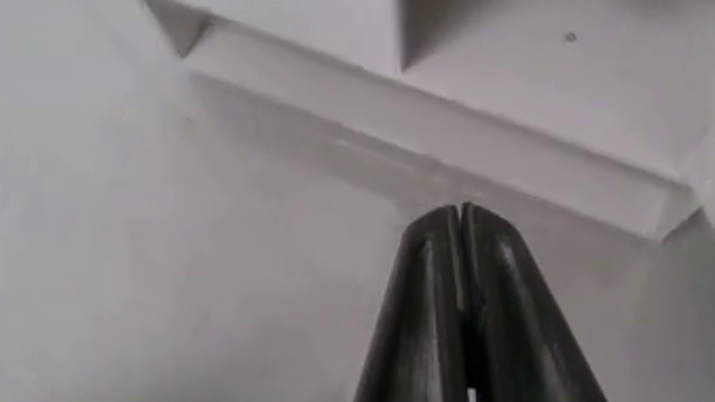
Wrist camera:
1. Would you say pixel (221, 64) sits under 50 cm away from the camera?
No.
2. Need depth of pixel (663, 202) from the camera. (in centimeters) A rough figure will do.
About 60 cm.
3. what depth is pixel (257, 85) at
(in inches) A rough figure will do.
Estimated at 27 in.
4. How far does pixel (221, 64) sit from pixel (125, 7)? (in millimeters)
approx 145 mm
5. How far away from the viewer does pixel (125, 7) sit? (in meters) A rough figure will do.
The depth is 0.77 m.
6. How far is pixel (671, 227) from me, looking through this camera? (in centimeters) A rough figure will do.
It's about 59 cm away.
